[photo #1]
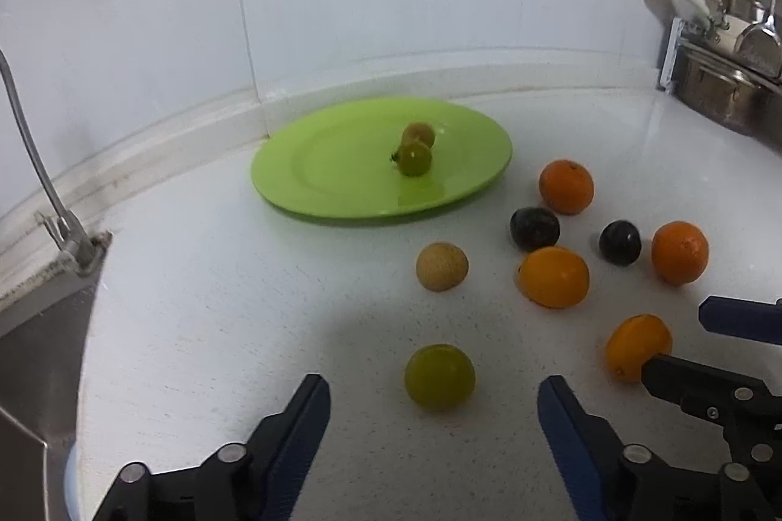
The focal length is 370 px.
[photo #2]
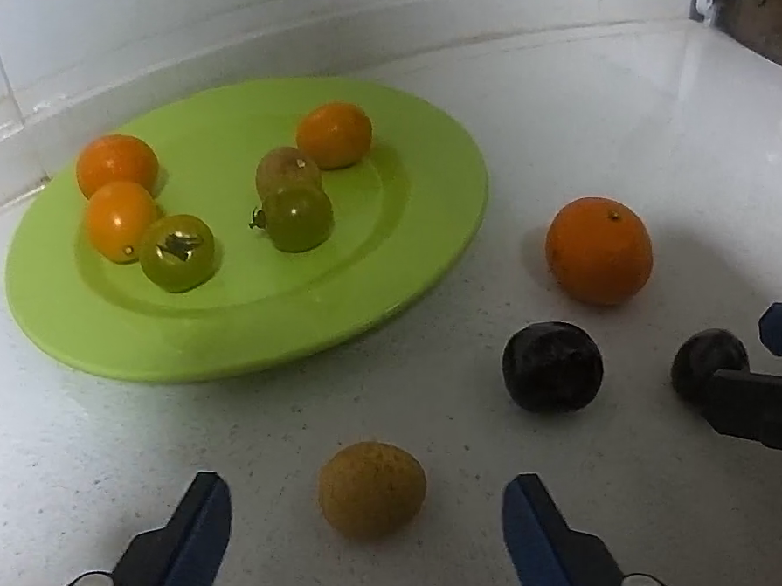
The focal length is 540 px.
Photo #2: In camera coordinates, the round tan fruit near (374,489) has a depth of 126 millimetres.
